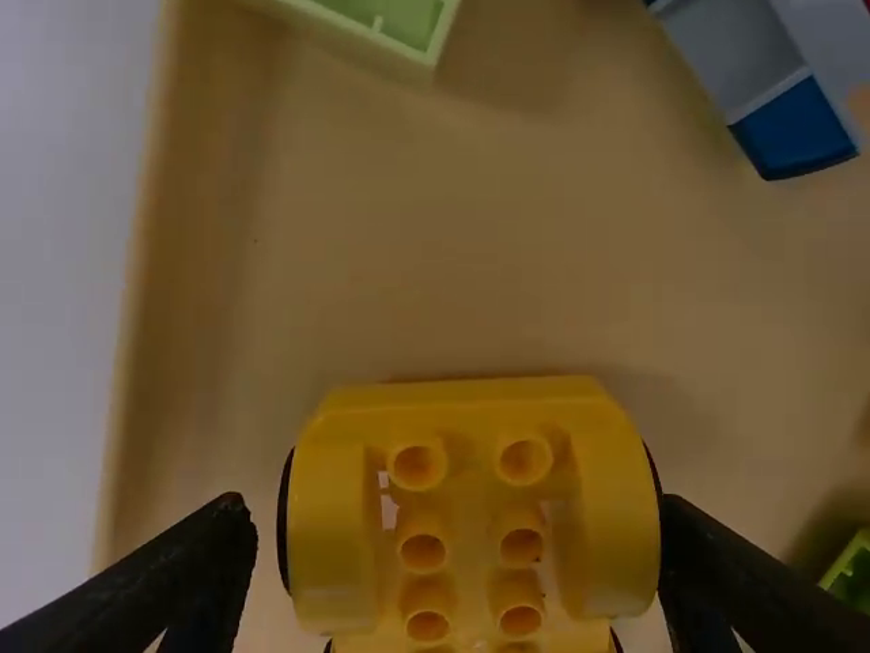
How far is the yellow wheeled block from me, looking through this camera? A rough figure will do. approx. 9 cm
